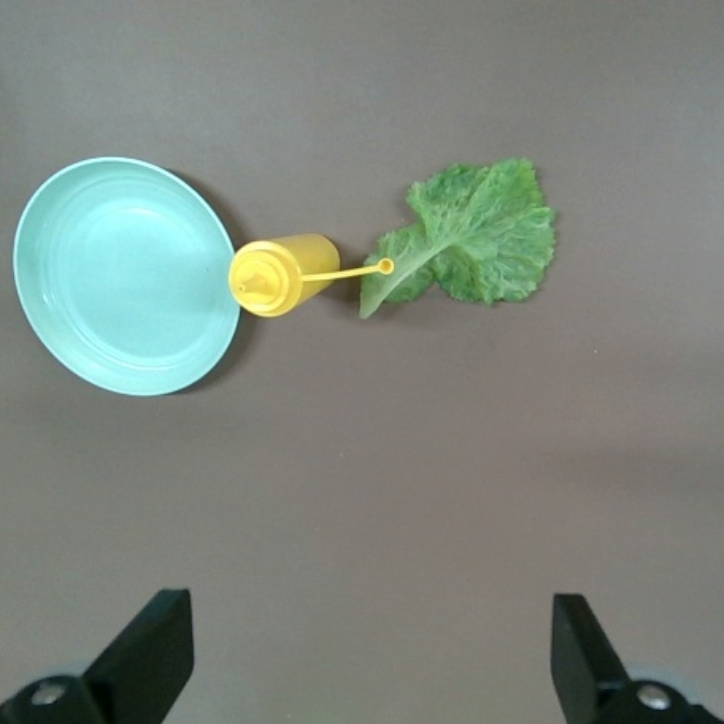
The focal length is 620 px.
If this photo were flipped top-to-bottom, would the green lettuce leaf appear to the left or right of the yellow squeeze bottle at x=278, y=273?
Right.
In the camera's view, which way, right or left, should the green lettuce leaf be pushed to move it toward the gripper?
Left.
